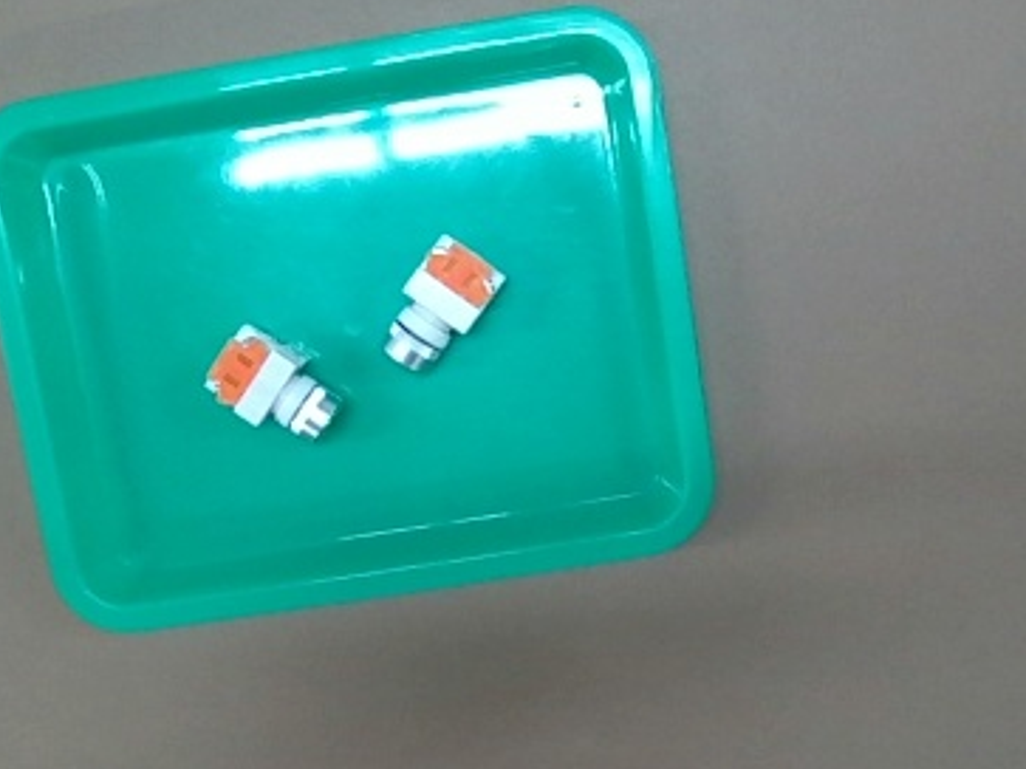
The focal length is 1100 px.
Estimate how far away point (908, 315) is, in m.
0.55
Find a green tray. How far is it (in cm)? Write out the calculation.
Location: (83, 530)
Edge pixels: (10, 376), (686, 270)
Size in the image = sqrt((686 - 10)^2 + (376 - 270)^2) = 684 px
Physical size: about 33.0 cm
Depth = focal length * physical size / size in the image = 1100 * 33.0 / 684 = 53.1 cm
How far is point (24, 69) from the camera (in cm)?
54.1
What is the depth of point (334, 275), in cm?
55.2
